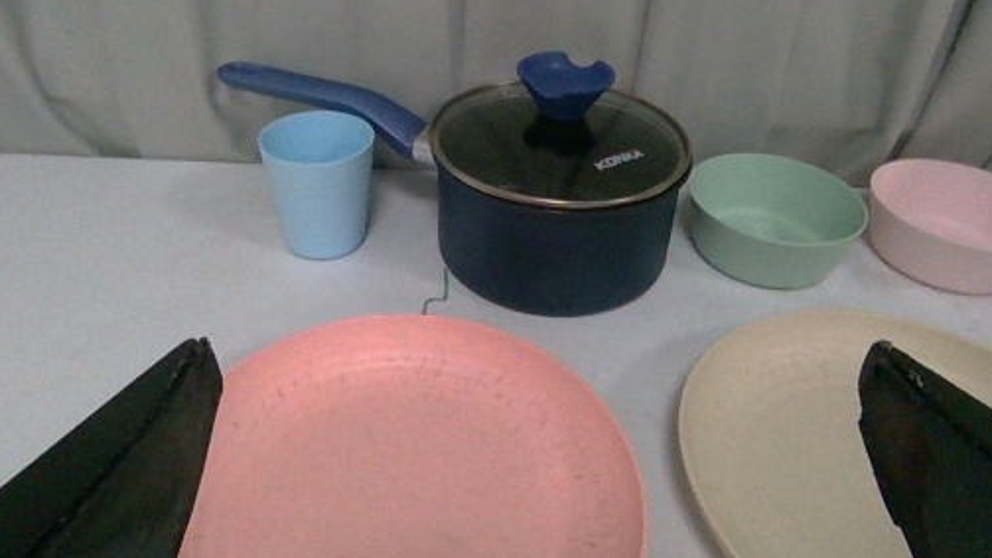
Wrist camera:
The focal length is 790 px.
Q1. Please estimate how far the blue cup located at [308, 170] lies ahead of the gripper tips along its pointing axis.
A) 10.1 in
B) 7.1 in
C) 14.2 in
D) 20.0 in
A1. C) 14.2 in

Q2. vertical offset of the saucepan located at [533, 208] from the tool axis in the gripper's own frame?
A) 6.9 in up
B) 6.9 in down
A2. B) 6.9 in down

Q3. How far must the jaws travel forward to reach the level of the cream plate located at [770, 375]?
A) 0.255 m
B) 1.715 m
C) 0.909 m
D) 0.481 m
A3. A) 0.255 m

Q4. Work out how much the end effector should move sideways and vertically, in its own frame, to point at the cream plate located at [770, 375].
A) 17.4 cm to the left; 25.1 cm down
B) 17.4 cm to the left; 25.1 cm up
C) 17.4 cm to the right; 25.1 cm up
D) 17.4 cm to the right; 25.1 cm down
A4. D) 17.4 cm to the right; 25.1 cm down

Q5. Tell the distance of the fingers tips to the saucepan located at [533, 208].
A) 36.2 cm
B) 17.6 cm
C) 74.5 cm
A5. A) 36.2 cm

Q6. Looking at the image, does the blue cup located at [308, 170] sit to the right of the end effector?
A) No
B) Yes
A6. A) No

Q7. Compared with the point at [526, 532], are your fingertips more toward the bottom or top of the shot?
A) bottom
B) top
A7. B) top

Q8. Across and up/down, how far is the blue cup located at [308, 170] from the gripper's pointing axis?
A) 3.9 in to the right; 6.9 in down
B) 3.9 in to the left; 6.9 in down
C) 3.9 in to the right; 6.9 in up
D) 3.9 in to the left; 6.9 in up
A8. B) 3.9 in to the left; 6.9 in down

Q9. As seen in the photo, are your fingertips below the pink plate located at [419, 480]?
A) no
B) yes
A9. A) no

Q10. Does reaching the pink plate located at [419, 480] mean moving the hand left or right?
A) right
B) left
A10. B) left

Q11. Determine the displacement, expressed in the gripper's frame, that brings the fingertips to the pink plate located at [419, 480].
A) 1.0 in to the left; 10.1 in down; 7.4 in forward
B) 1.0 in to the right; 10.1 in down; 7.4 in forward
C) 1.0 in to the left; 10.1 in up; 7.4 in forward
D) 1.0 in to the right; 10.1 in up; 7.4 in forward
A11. A) 1.0 in to the left; 10.1 in down; 7.4 in forward

